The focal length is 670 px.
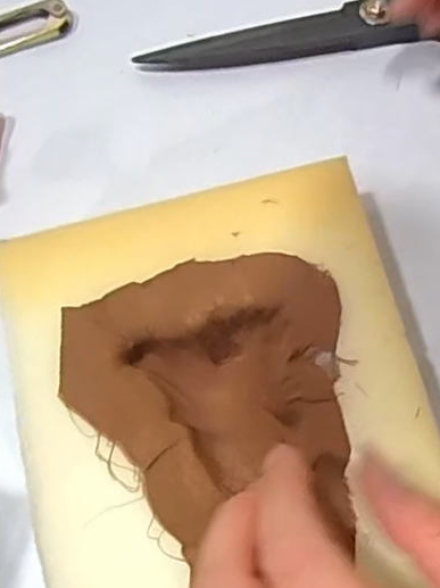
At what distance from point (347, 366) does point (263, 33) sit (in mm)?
178

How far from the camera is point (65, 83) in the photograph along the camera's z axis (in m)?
0.34

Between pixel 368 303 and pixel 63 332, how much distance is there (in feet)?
0.39

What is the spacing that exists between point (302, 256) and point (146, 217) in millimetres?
64

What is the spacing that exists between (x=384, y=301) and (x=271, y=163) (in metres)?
0.10

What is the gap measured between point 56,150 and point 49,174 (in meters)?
0.01

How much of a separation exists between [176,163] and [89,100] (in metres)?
0.05

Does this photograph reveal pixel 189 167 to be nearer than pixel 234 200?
No

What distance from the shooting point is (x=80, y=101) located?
0.34 meters

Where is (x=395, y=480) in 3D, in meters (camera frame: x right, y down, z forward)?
(0.052, 0.055, 0.195)

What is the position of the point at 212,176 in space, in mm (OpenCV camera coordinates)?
(-3, -55, 326)

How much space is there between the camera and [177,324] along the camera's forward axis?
26.1 cm

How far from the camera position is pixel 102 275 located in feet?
0.87

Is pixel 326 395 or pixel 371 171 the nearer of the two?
pixel 326 395

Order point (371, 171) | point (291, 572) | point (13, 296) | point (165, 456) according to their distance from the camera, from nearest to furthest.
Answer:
point (291, 572) < point (165, 456) < point (13, 296) < point (371, 171)

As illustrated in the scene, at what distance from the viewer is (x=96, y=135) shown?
0.33 metres

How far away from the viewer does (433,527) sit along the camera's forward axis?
7.32 inches

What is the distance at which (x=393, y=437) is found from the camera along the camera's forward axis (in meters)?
0.24

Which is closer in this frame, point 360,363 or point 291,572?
point 291,572

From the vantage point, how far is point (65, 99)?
33.7 centimetres

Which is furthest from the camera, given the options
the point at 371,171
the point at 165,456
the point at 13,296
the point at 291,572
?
the point at 371,171

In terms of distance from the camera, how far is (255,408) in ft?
0.88

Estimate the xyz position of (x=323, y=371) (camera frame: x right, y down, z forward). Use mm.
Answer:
(39, 29, 248)
